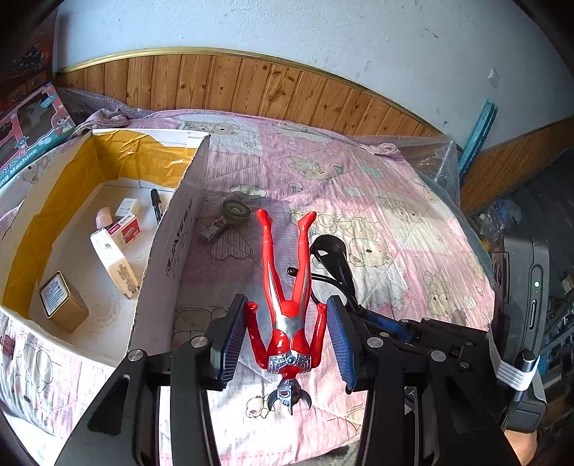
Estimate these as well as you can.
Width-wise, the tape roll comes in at 4.6cm.
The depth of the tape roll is 34.7cm.
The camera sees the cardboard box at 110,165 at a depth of 27.7cm.
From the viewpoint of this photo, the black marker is 30.5cm away.
